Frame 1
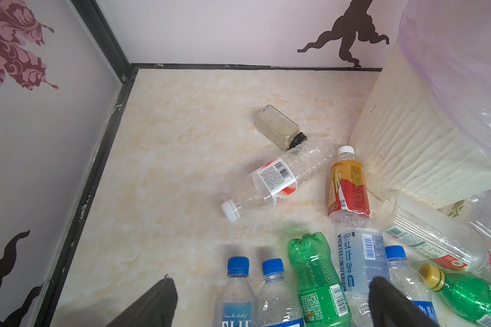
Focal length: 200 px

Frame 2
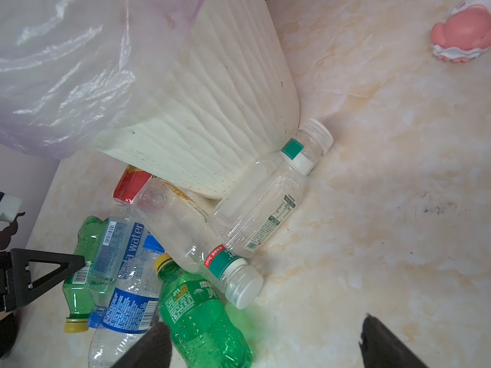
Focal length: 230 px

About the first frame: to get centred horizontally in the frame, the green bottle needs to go left.
